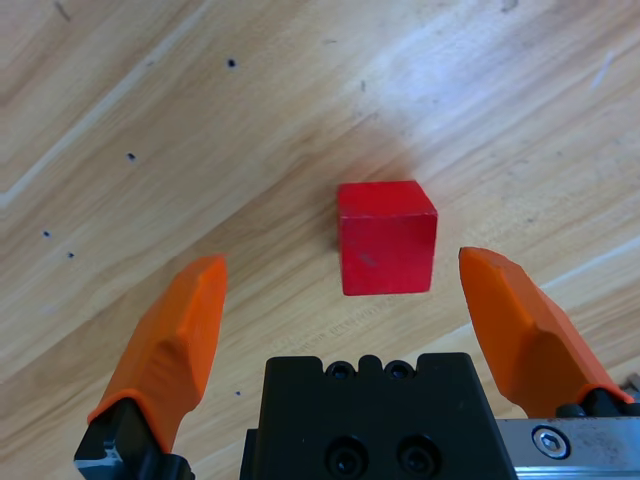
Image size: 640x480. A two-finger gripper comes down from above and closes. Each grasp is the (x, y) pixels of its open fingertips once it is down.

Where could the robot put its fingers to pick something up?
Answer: [[315, 227], [439, 224]]

